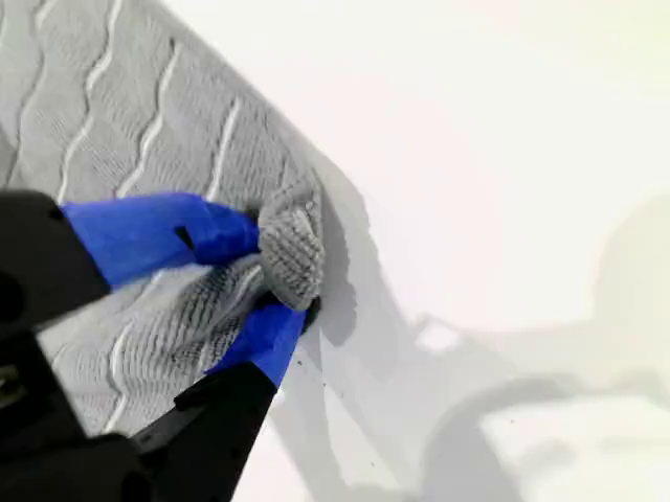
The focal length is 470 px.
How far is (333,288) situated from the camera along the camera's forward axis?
0.15 meters

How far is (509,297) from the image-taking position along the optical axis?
0.12 meters

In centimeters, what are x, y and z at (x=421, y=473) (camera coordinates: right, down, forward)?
(2.5, 6.8, 14.4)

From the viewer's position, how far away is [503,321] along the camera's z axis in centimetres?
12.3

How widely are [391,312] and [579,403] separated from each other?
0.05m

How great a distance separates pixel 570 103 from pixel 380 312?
7.3cm

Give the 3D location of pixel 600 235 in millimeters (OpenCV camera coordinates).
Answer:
(60, -3, 109)

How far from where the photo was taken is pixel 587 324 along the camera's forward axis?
11.4cm

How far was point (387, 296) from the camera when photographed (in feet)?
0.45

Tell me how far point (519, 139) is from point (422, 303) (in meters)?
0.05

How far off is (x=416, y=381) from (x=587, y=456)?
0.05 metres

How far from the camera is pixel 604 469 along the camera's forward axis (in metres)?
0.12

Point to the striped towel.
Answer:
(126,115)

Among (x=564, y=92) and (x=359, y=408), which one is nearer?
(x=564, y=92)

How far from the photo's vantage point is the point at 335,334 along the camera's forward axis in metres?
0.15

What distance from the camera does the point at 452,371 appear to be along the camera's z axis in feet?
0.43
